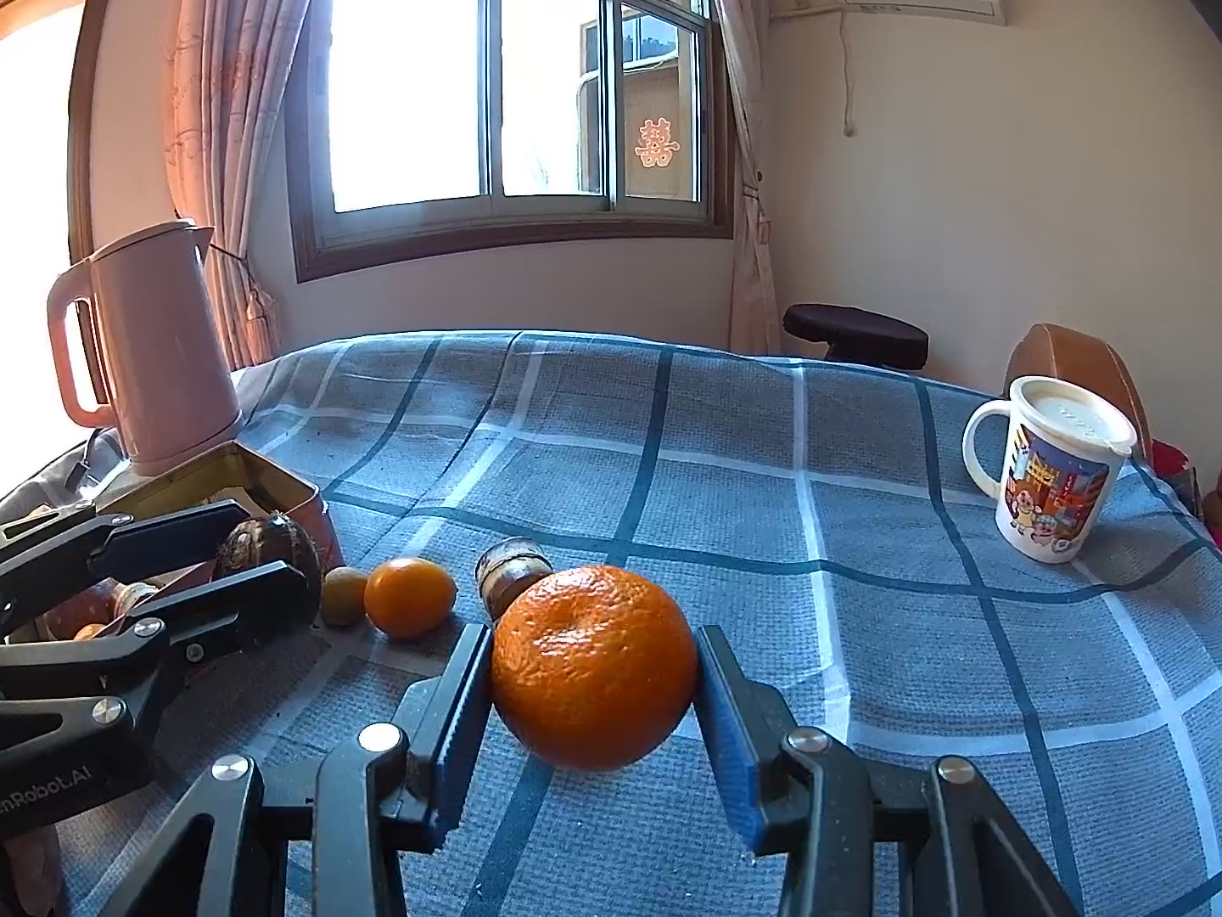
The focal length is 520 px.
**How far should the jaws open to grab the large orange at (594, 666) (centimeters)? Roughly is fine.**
4

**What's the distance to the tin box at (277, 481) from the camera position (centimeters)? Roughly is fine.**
27

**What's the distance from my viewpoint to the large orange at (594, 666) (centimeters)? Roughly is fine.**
10

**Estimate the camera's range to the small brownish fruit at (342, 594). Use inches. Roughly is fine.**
9

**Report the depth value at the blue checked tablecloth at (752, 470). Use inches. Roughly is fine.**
13

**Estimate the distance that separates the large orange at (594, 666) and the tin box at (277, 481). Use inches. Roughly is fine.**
10

